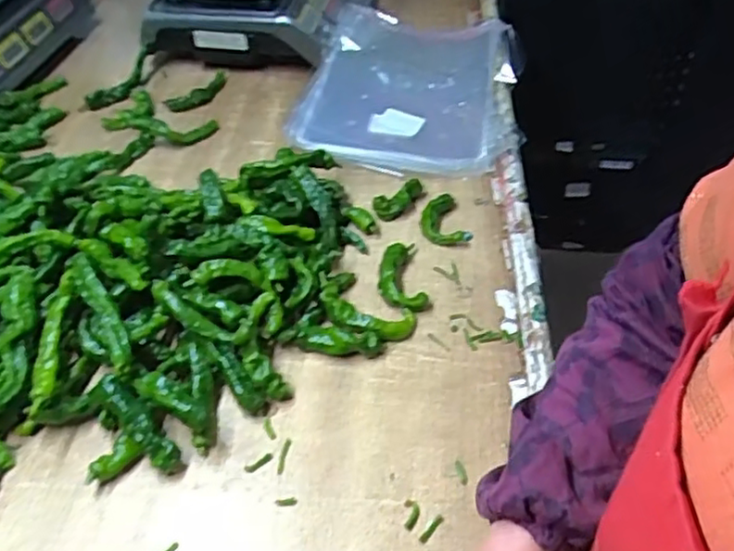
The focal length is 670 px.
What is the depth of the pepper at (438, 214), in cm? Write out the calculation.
Edges: (438, 195), (463, 245)
Real size ≈ 6.7 cm
Size in the image = √((463 − 438)² + (245 − 195)²) = 56 px
Distance from the camera = focal length × real size / size in the image = 670 × 6.7 / 56 = 80.2 cm
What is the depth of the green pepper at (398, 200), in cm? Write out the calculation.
Edges: (375, 213), (423, 188)
Real size ≈ 6.8 cm
Size in the image = √((423 − 375)² + (213 − 188)²) = 54 px
Distance from the camera = focal length × real size / size in the image = 670 × 6.8 / 54 = 84.4 cm
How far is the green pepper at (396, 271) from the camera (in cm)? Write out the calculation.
Edges: (394, 243), (414, 312)
Real size ≈ 7.9 cm
Size in the image = √((414 − 394)² + (312 − 243)²) = 72 px
Distance from the camera = focal length × real size / size in the image = 670 × 7.9 / 72 = 73.5 cm
